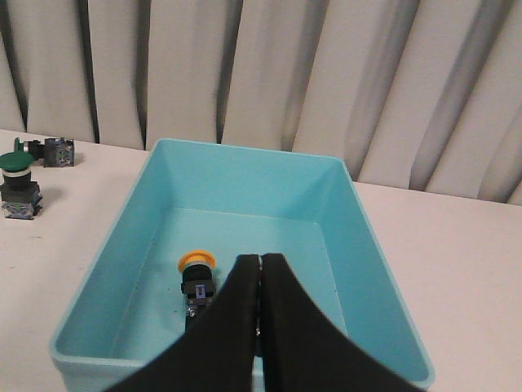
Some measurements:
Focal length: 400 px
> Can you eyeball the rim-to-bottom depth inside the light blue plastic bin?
9.9 centimeters.
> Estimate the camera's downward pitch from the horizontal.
32°.
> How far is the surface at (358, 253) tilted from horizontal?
87°.
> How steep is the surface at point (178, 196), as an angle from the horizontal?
84°.
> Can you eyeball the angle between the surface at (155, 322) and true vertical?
87°.
